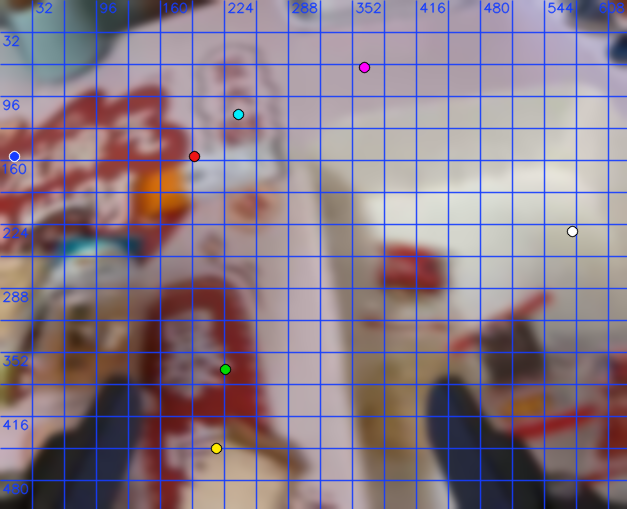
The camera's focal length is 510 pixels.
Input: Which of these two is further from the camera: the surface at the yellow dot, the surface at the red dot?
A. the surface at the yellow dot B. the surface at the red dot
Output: B
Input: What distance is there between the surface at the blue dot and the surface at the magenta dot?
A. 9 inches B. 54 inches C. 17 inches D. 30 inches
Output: C
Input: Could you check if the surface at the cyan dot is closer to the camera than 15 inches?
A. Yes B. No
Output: B
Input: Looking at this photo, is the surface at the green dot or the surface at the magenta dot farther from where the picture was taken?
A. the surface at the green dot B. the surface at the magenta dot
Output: B
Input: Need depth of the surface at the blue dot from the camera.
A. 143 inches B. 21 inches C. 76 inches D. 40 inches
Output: B
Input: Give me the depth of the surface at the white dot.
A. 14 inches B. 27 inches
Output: A
